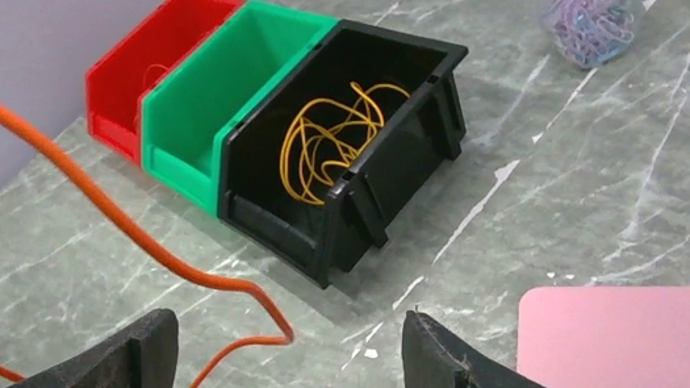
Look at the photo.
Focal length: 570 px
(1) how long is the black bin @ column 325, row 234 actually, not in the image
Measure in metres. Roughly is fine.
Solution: Roughly 0.19 m at its longest.
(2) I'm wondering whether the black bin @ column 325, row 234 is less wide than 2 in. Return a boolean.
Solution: False
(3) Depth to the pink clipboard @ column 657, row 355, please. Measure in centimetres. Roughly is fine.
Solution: The camera is 30 cm from the pink clipboard @ column 657, row 355.
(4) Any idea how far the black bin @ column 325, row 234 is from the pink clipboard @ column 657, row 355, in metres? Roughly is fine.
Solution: 0.20 m
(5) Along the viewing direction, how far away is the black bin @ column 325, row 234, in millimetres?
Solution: Roughly 361 mm from the viewpoint.
